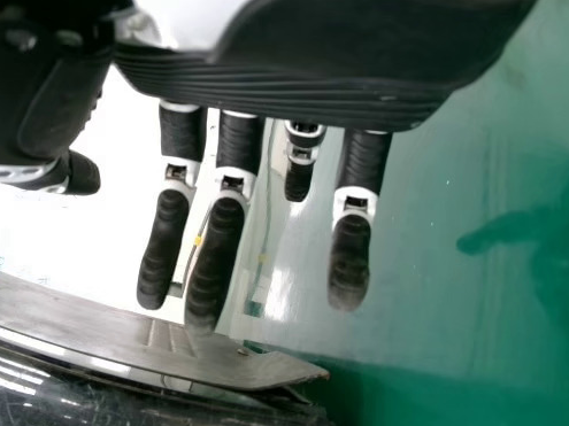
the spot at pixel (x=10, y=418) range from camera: 122 millimeters.
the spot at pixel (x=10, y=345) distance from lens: 136 millimeters.
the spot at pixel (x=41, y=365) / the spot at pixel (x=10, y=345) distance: 15 millimeters.
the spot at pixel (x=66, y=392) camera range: 133 millimeters.
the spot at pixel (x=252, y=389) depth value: 170 millimeters.
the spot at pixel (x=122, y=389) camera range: 142 millimeters.
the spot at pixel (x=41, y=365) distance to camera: 136 millimeters.
